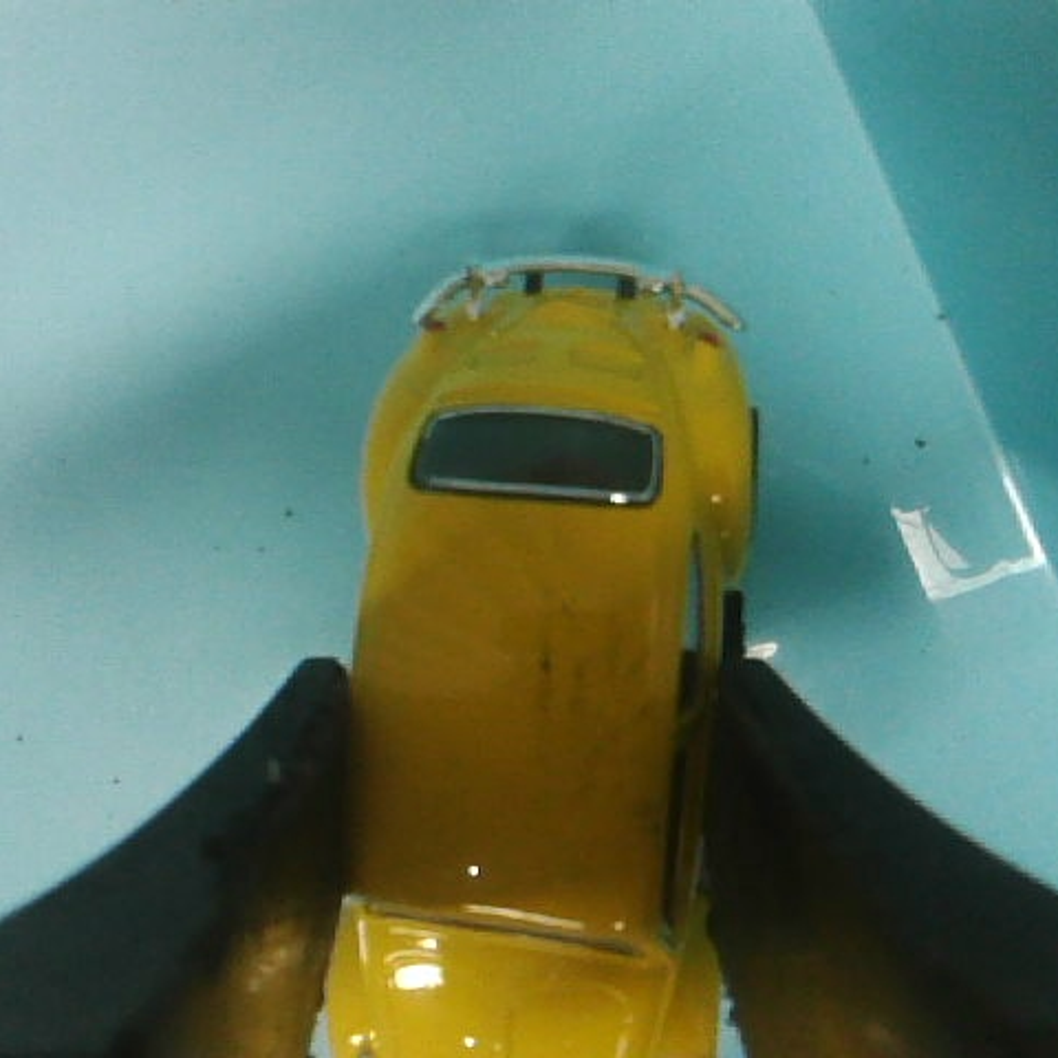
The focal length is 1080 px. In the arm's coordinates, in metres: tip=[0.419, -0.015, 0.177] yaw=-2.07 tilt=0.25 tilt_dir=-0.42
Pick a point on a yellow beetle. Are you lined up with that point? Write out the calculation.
Yellow beetle: pixel (538, 664)
Where the gripper would land: (524, 793)
Error right in the picture: about 0.002 m
Error up in the picture: about 0.018 m
Picture right, in the arm's axes = (cos(yaw), sin(yaw)) = (cos(-2.07), sin(-2.07)) = (-0.479, -0.878)
Picture up, in the arm's axes = (-sin(yaw), cos(yaw)) = (0.878, -0.479)
Move = error right * picture right + error up * picture up = 0.002 * (-0.479, -0.878) + 0.018 * (0.878, -0.479) = (0.015, -0.010) m
Target = tip + move = (0.419, -0.015) + (0.015, -0.010) = (0.434, -0.025) m
Distance to move = sqrt(0.015^2 + (-0.010)^2) = 0.018 m
Lined up (within 0.02 m)? 0.018 < 0.02, so yes
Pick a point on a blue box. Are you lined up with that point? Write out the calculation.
Blue box: pixel (89, 331)
Where the gripper would land: (524, 793)
Error right in the picture: about -0.068 m
Error up in the picture: about 0.048 m
Picture right, in the arm's axes = (cos(yaw), sin(yaw)) = (cos(-2.07), sin(-2.07)) = (-0.479, -0.878)
Picture up, in the arm's axes = (-sin(yaw), cos(yaw)) = (0.878, -0.479)
Move = error right * picture right + error up * picture up = -0.068 * (-0.479, -0.878) + 0.048 * (0.878, -0.479) = (0.075, 0.037) m
Target = tip + move = (0.419, -0.015) + (0.075, 0.037) = (0.494, 0.022) m
Distance to move = sqrt(0.075^2 + 0.037^2) = 0.084 m
Lined up (within 0.02 m)? 0.084 >= 0.02, so no
